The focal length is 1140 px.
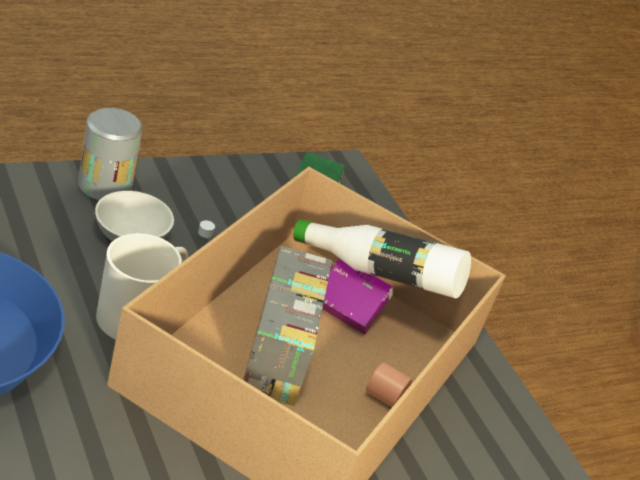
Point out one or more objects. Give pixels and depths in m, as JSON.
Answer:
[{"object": "box", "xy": [288, 325], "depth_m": 1.304}]

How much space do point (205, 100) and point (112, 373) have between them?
2.41 m

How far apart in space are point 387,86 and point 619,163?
847 millimetres

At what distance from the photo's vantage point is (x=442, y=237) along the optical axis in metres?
3.35

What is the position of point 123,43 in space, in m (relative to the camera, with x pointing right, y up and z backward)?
(-0.647, 0.647, -3.767)

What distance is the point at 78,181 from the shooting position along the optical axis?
156.4cm

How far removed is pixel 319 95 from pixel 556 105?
94.3 cm

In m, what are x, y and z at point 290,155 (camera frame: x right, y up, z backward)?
(-0.045, 0.130, -1.762)

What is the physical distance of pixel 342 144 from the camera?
3.62m

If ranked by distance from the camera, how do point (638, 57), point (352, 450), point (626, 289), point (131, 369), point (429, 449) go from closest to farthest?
point (352, 450), point (131, 369), point (429, 449), point (626, 289), point (638, 57)

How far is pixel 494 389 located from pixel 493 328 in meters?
1.64

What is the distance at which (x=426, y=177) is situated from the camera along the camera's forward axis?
11.766 ft

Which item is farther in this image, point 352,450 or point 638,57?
point 638,57

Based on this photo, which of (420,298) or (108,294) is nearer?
(108,294)

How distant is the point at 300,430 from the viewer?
3.842 ft

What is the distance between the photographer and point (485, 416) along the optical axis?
1.41 m

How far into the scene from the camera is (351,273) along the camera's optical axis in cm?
148.0

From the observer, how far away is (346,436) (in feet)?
4.35
